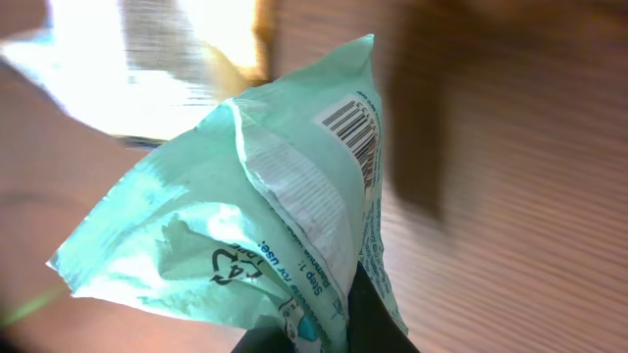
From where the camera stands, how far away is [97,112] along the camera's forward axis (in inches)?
7.99

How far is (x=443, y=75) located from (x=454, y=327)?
0.437 ft

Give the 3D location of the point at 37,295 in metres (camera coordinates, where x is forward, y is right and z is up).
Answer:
(0.289, -0.251, -0.111)

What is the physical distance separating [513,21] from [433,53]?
0.104 ft

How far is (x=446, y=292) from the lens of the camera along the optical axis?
0.169 meters

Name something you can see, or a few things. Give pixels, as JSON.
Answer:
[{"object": "green packet", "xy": [285, 216]}]

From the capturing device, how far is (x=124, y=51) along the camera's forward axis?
0.183m

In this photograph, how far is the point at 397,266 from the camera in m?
0.174

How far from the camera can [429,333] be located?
0.589 ft

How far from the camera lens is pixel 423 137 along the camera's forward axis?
15.1 cm

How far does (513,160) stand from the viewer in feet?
0.465

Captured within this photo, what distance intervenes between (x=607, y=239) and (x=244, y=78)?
184 mm

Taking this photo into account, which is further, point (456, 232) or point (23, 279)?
point (23, 279)

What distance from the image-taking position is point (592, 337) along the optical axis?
0.153 m

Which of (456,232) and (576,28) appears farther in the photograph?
(456,232)

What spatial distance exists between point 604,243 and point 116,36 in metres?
0.270

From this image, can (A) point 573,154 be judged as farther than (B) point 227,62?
No

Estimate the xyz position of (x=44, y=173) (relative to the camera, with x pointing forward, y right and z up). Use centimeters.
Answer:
(23.8, -20.1, 0.2)
